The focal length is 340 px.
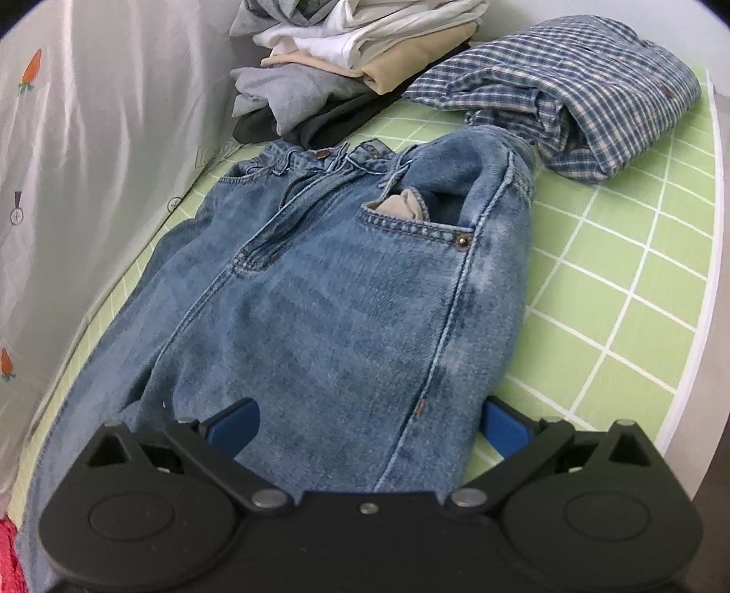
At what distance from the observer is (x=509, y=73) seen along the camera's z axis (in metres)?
0.177

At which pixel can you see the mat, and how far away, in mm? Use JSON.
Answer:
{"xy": [615, 283], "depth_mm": 141}

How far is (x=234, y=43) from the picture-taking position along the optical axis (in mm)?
360

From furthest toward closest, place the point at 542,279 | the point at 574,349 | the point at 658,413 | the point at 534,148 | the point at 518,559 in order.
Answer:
the point at 534,148 → the point at 542,279 → the point at 574,349 → the point at 658,413 → the point at 518,559

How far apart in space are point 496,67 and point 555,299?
17.6 centimetres

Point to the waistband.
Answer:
[319,154]

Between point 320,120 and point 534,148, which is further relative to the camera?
point 320,120

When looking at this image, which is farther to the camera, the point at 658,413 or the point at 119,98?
the point at 119,98

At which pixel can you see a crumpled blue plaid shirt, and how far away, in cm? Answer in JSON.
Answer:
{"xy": [570, 95], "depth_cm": 14.3}

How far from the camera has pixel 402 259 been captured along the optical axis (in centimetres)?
17.1

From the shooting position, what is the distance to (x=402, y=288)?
0.165 meters

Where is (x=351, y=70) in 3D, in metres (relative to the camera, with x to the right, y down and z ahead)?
(-0.021, -0.240, 0.272)

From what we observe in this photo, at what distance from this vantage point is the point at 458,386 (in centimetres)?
13.7

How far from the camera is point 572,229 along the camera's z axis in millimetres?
168

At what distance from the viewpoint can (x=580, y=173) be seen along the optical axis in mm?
176

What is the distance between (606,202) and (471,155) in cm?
9.0

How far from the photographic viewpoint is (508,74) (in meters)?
0.179

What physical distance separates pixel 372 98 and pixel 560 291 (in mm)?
290

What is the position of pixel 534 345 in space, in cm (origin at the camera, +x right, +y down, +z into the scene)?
(7.6, 1.4, 14.9)

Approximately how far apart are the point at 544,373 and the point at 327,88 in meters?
0.324

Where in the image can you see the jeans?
(342, 297)
